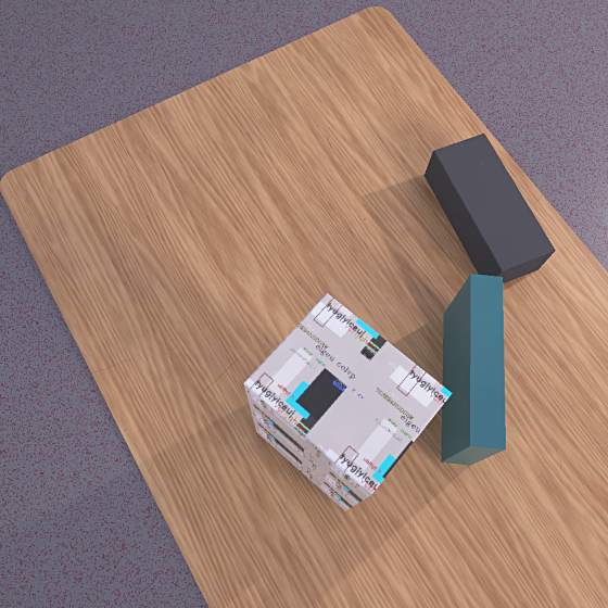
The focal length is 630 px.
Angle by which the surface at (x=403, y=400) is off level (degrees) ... 0
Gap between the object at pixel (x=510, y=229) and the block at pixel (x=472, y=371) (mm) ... 27
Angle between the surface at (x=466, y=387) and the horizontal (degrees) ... 88
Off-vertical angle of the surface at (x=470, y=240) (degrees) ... 0
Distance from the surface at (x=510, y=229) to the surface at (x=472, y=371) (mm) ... 142
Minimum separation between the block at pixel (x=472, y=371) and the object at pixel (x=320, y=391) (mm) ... 29
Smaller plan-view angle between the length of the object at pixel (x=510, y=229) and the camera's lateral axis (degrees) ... 68
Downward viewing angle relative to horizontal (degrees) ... 69
